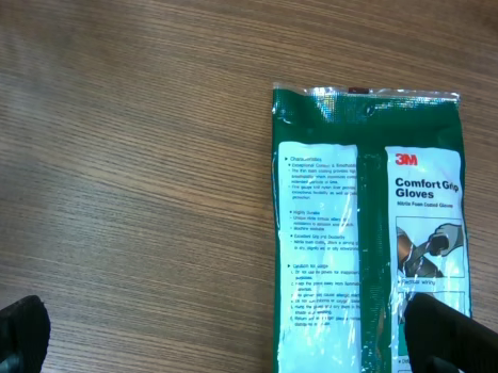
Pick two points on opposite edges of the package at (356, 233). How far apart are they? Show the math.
Real span ≈ 12.7 cm
Endpoints: (278, 234), (465, 233)
Span in pixels = √((465 − 278)² + (234 − 233)²) = 187 px
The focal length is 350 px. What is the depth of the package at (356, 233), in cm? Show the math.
Distance from the camera = focal length × real span / span in pixels = 350 × 12.7 / 187 = 23.8 cm
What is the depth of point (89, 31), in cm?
24.5
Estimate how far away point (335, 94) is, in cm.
24.7
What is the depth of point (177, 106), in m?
0.241
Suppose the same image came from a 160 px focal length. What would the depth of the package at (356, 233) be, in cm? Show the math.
Distance from the camera = focal length × real span / span in pixels = 160 × 12.7 / 187 = 10.9 cm
